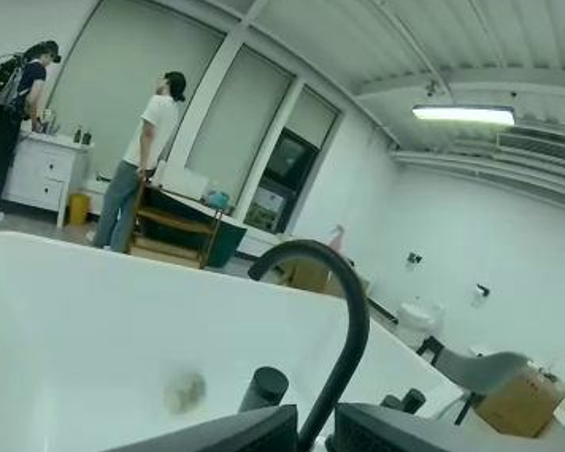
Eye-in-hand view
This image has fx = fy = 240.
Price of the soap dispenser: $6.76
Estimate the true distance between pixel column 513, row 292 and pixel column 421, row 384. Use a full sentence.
Taking depth into account, pixel column 513, row 292 and pixel column 421, row 384 are 2.55m apart.

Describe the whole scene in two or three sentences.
The view is tilted and looks across a white tub with a black curved fixture into a bright room with white walls. Some people are standing near large windows with pale shades, next to a white cabinet and a wooden cart. On the right there are a toilet, a grey chair and a cardboard box.

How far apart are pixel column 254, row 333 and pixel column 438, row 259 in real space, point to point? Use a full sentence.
The real-world distance between pixel column 254, row 333 and pixel column 438, row 259 is approximately 3.07m.

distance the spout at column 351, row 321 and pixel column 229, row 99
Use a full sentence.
distance from the spout at column 351, row 321 to pixel column 229, row 99 is roughly 3.23m

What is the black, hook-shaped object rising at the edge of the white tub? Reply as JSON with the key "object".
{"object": "faucet"}

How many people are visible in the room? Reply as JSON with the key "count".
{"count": 2}

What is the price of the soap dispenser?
$6.76

